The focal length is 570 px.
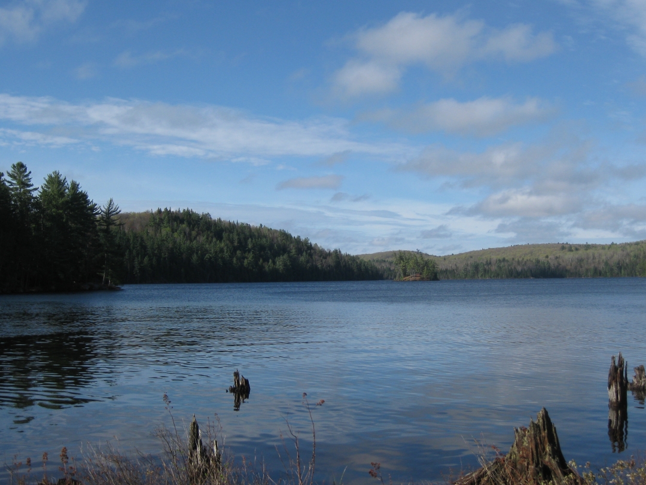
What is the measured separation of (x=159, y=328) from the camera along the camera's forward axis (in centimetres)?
4511

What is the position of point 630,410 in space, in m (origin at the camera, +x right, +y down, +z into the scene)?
(9.54, 5.22, 17.47)

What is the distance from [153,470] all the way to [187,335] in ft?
105

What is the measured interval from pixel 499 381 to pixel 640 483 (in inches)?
558

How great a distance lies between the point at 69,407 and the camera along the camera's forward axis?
18.2 metres

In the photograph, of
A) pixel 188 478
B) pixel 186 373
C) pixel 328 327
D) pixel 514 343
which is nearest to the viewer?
pixel 188 478

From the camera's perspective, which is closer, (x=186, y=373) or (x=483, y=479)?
(x=483, y=479)

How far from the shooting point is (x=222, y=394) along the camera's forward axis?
20079 millimetres

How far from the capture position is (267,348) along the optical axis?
3320 cm

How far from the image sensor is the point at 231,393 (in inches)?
788

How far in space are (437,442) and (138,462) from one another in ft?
23.3

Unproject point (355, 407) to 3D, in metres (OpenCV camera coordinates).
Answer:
(1.04, 5.25, 18.03)

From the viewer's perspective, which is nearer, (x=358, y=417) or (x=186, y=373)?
(x=358, y=417)

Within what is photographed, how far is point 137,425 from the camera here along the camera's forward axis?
1591cm

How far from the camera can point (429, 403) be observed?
726 inches

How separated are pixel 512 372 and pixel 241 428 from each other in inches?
523

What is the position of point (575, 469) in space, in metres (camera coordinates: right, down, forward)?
(4.08, 3.68, 9.12)

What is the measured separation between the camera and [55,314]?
55.0 m

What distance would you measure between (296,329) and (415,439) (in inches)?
1230

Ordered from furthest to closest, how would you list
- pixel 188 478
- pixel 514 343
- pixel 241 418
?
pixel 514 343 → pixel 241 418 → pixel 188 478

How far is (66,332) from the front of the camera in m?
40.8

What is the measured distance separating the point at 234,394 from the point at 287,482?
28.4 ft

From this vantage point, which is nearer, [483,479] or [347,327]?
[483,479]
